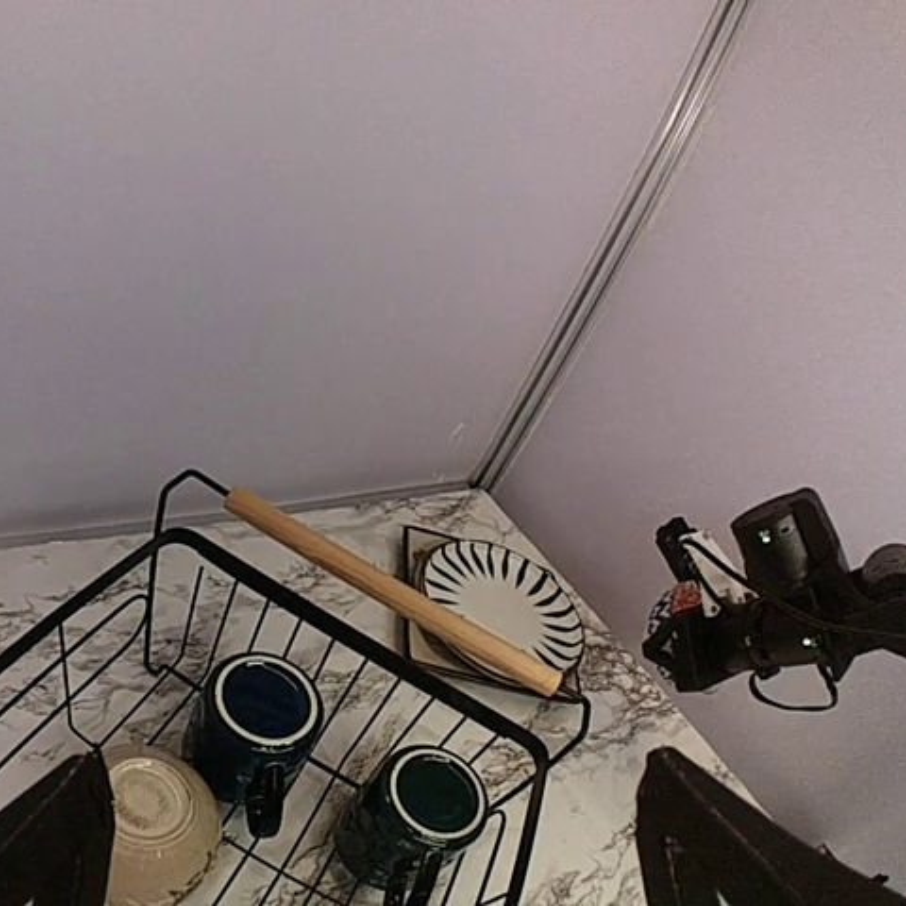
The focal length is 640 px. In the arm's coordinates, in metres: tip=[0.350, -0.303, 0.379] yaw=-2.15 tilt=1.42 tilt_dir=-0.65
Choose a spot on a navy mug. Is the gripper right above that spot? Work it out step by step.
Navy mug: at (255, 718)
Going straight down, the gripper lands: below the image
Offset right in the image ~ 0.026 m
Offset up in the image ~ 0.181 m
Image right, in the arm's axes = (cos(yaw), sin(yaw)) = (cos(-2.15), sin(-2.15)) = (-0.547, -0.837)
Image up, in the arm's axes = (-sin(yaw), cos(yaw)) = (0.837, -0.547)
Move = offset right * image right + offset up * image up = 0.026 * (-0.547, -0.837) + 0.181 * (0.837, -0.547) = (0.137, -0.121) m
New position = tip + move = (0.350, -0.303) + (0.137, -0.121) = (0.487, -0.424) m
Length of the move = sqrt(0.137**2 + (-0.121)**2) = 0.183 m
Lined up (within 0.02 m)? 0.183 >= 0.02, so no
